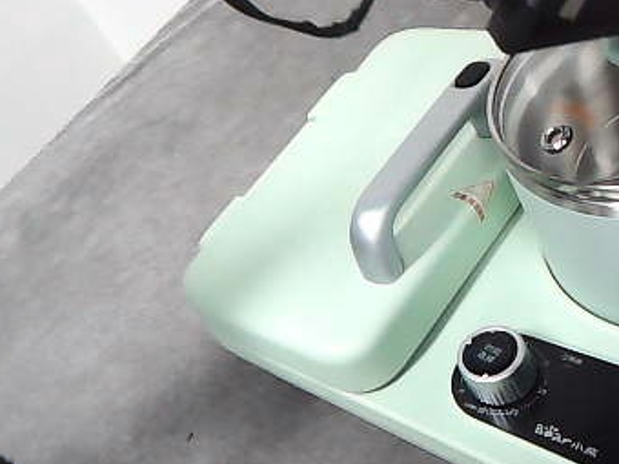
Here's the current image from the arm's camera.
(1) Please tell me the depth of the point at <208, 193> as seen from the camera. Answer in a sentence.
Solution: Measured from the camera, the point at <208, 193> is 734 millimeters away.
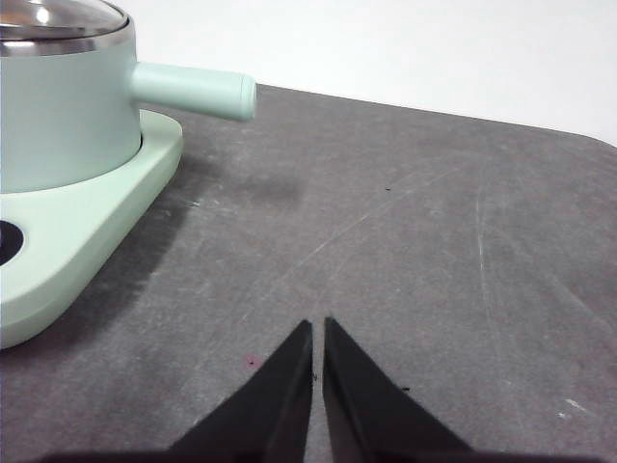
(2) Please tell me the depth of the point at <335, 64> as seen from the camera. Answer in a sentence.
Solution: Measured from the camera, the point at <335, 64> is 662 millimeters away.
